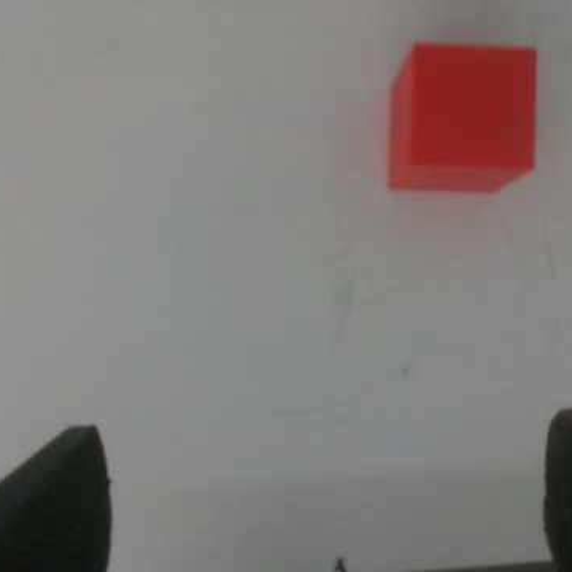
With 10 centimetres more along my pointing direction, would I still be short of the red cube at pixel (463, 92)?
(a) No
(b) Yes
(b) Yes
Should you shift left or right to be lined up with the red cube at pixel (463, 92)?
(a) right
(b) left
(a) right
